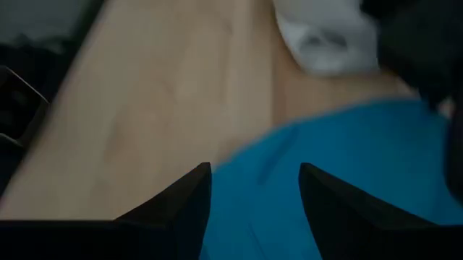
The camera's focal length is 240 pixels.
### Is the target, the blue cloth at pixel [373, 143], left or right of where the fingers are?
Right.

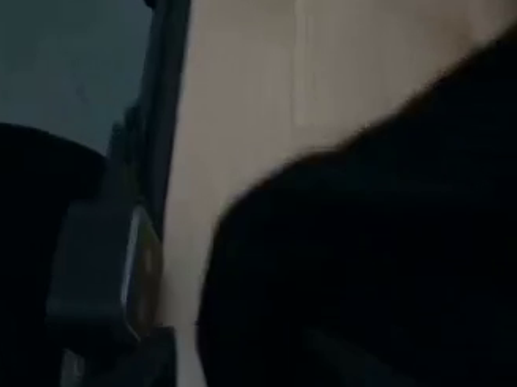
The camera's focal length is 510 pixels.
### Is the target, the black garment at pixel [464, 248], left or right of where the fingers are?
Right.

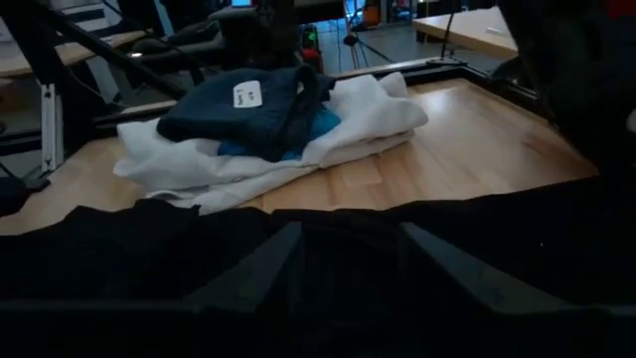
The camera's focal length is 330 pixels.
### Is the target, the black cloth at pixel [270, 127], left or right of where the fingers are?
Left.

